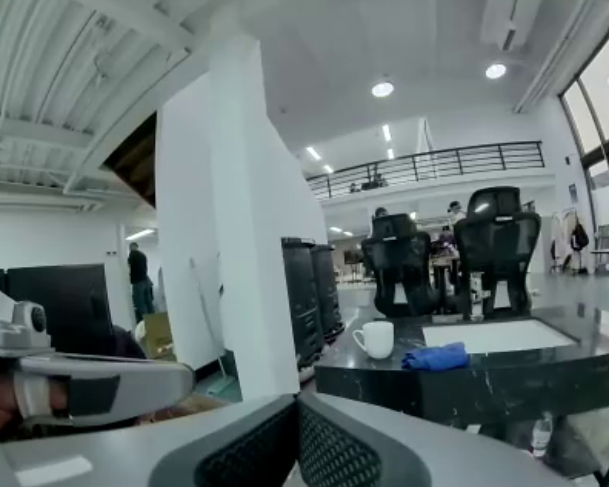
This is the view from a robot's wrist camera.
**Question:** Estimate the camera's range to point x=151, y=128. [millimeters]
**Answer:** ~2100 mm

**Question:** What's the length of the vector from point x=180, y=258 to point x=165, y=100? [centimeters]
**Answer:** ~134.8 cm

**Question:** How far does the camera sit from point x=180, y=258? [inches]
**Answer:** ~67.9 in

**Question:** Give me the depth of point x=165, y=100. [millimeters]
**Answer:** ~1670 mm

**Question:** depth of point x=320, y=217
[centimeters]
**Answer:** ~476.2 cm

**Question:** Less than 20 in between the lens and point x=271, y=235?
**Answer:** No

